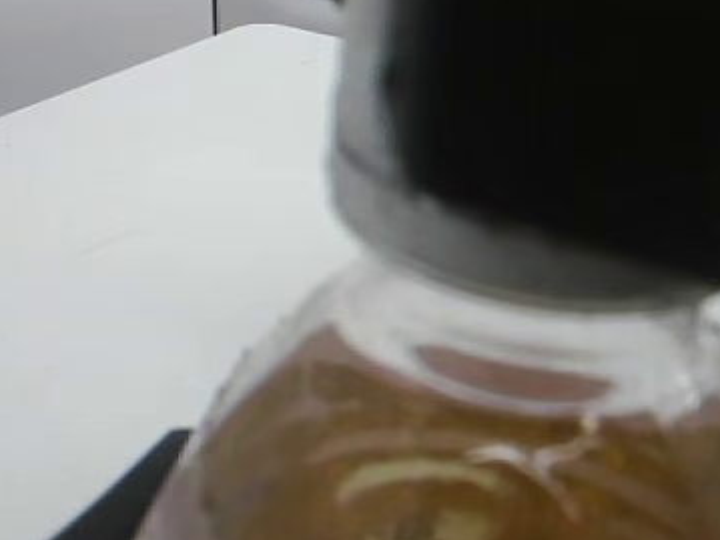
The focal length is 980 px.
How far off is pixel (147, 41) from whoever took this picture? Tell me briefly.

Roughly 641 mm from the viewpoint.

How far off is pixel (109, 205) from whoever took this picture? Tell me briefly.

Roughly 405 mm from the viewpoint.

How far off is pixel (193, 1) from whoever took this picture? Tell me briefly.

Roughly 657 mm from the viewpoint.

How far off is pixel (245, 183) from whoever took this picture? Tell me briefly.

Roughly 428 mm from the viewpoint.

